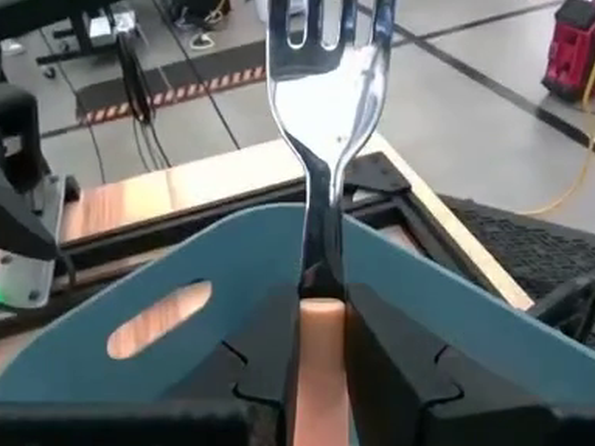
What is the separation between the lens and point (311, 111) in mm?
100

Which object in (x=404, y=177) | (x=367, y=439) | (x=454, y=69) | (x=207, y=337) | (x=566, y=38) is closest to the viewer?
(x=367, y=439)

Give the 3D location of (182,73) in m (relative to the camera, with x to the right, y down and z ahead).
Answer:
(-0.616, -0.797, 2.639)

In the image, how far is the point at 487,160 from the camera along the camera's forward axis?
1.839m

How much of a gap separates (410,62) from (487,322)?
8.218 feet

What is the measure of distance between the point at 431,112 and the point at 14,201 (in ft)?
6.812

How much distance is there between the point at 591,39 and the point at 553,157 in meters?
0.474

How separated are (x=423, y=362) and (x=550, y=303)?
0.827 feet

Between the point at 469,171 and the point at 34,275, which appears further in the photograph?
the point at 469,171

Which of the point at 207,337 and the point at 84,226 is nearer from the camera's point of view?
the point at 207,337

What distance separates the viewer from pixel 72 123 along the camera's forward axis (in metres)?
2.340

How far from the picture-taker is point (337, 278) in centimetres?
10.0

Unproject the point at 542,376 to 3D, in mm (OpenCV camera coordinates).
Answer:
(95, 59, 199)

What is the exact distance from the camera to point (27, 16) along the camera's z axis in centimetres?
67.4

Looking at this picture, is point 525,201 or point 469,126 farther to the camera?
point 469,126

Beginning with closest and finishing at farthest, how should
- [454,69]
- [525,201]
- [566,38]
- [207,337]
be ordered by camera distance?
1. [207,337]
2. [525,201]
3. [566,38]
4. [454,69]

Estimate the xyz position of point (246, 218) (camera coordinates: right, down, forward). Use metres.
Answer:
(-0.027, -0.002, 0.259)

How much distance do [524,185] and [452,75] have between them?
2.830 ft

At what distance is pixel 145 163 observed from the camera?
6.541 ft

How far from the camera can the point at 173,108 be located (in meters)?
2.401

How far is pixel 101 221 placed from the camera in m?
0.462

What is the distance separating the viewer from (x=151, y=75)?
105.64 inches

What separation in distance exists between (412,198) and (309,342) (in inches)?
13.48
